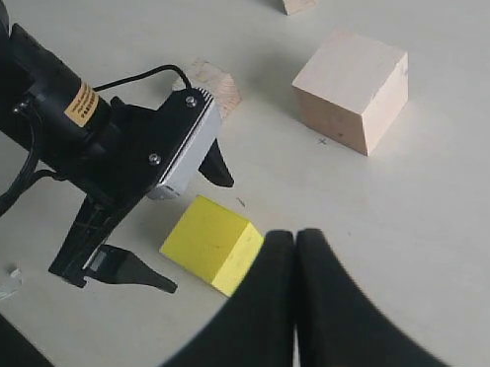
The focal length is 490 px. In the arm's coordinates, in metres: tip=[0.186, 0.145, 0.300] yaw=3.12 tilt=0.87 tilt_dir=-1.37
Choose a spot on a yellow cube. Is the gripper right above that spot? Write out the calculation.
Yellow cube: at (212, 243)
Where the gripper would land: (377, 353)
Offset right in the picture: about -0.129 m
Offset up in the picture: about 0.081 m
Picture right, in the arm's axes = (cos(yaw), sin(yaw)) = (cos(3.12), sin(3.12)) = (-1.000, 0.022)
Picture up, in the arm's axes = (-sin(yaw), cos(yaw)) = (-0.022, -1.000)
Move = offset right * picture right + offset up * picture up = -0.129 * (-1.000, 0.022) + 0.081 * (-0.022, -1.000) = (0.127, -0.084) m
Target = tip + move = (0.186, 0.145) + (0.127, -0.084) = (0.313, 0.061) m
Length of the move = sqrt(0.127^2 + (-0.084)^2) = 0.152 m
Lined up (within 0.02 m)? 0.152 >= 0.02, so no
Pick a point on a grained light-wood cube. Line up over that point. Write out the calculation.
Grained light-wood cube: at (353, 85)
Where the gripper would land: (377, 353)
Offset right in the picture: about -0.002 m
Offset up in the picture: about 0.220 m
Picture right, in the arm's axes = (cos(yaw), sin(yaw)) = (cos(3.12), sin(3.12)) = (-1.000, 0.022)
Picture up, in the arm's axes = (-sin(yaw), cos(yaw)) = (-0.022, -1.000)
Move = offset right * picture right + offset up * picture up = -0.002 * (-1.000, 0.022) + 0.220 * (-0.022, -1.000) = (-0.003, -0.220) m
Target = tip + move = (0.186, 0.145) + (-0.003, -0.220) = (0.183, -0.075) m
Length of the move = sqrt((-0.003)^2 + (-0.220)^2) = 0.220 m
Already lined up (within 0.02 m)? 0.220 >= 0.02, so no
